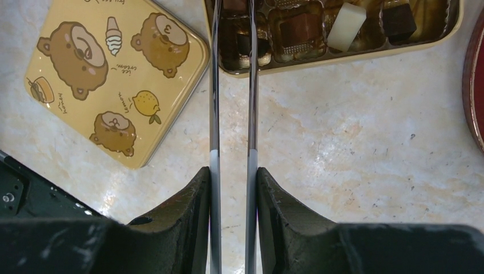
Would shoving the red plate near column 472, row 78 rightward bring it closer to the middle of the picture?
A) yes
B) no
B
Turn this picture through a half turn: is the red plate near column 472, row 78 then on the right or left of it?
A) left
B) right
A
Which side of the gold tin near column 120, row 60 do I nudge, left or right, so it ends up farther from the middle of the image?
A) right
B) left
A
